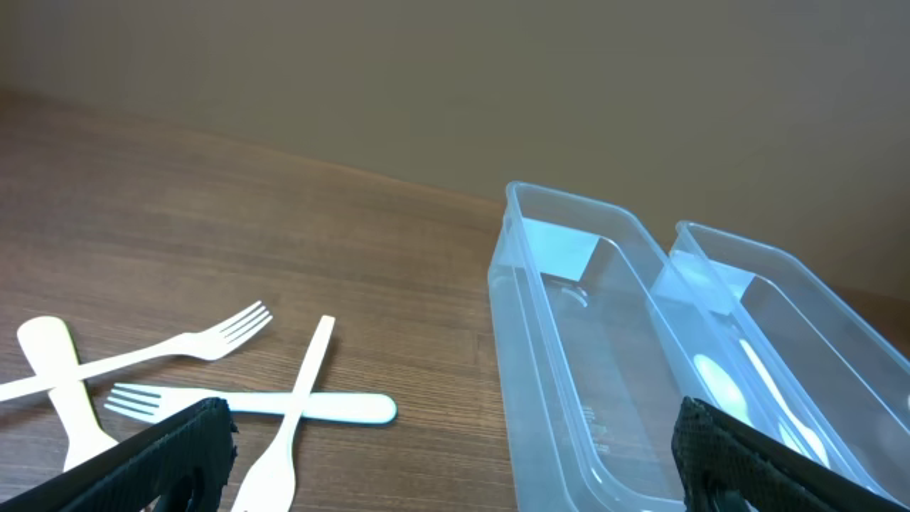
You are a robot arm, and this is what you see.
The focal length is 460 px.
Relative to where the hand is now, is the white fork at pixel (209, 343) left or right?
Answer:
left
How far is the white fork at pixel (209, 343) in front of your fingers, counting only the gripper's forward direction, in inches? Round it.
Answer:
approximately 7in
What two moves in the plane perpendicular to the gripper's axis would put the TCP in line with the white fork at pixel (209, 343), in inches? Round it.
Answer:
left 6in, then down 4in
